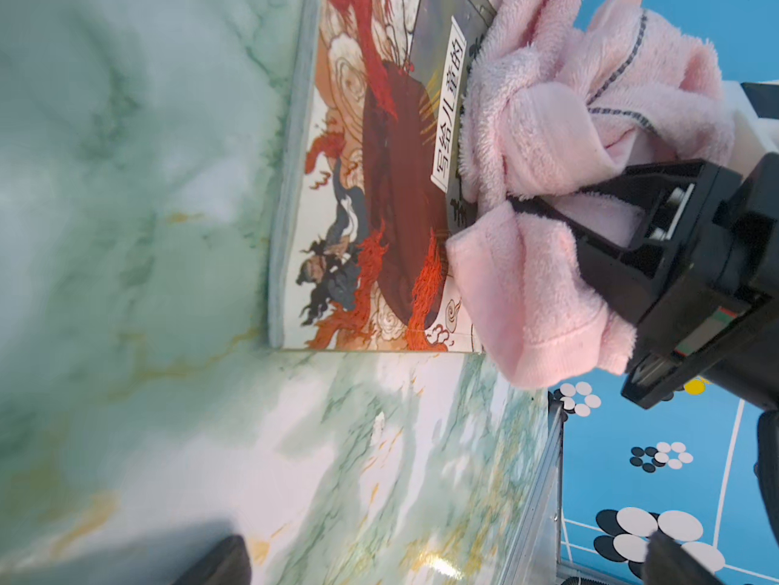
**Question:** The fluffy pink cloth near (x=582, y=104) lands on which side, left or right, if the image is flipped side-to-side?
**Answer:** left

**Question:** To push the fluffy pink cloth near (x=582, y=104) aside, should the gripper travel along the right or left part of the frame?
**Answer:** right

